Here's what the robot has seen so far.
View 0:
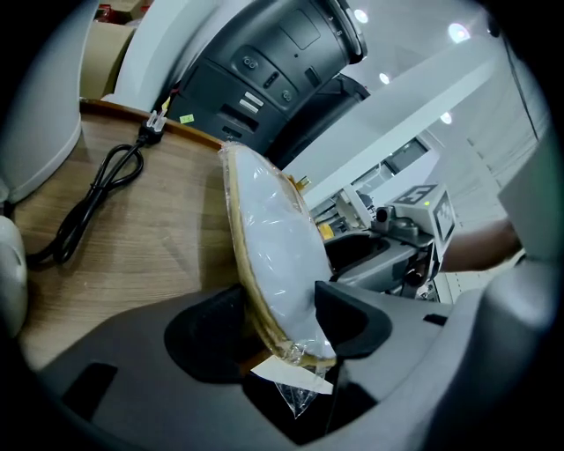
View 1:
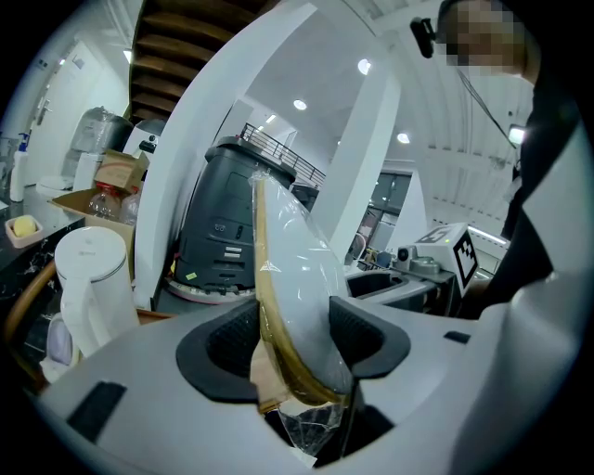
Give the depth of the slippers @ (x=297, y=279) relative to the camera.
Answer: 4 inches
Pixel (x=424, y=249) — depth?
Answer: 6 inches
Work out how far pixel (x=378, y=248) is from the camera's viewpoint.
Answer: 208 inches
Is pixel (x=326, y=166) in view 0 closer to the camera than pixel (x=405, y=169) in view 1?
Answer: yes
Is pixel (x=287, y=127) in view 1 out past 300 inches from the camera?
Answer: no
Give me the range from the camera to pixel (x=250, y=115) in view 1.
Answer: 60 inches
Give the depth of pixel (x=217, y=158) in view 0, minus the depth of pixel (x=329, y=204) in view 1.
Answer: -23 inches
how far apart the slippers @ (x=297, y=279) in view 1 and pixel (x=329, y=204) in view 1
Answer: 29 inches
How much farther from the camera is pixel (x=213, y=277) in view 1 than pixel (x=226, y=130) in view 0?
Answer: 9 inches
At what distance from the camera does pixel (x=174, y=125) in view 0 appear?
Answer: 5 inches
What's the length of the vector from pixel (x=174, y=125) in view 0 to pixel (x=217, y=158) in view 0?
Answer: 3 inches
